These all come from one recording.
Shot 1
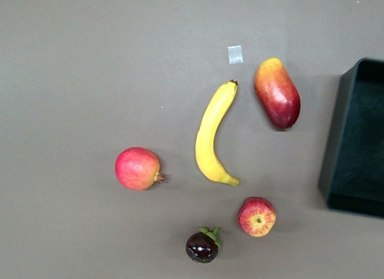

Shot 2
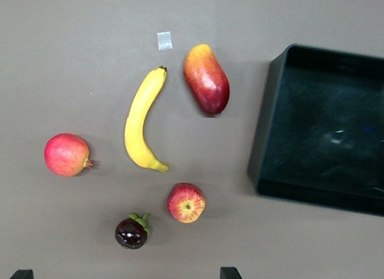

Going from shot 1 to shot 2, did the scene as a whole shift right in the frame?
No.

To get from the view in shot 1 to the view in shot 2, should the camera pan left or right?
Right.

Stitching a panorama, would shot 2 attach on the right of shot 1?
Yes.

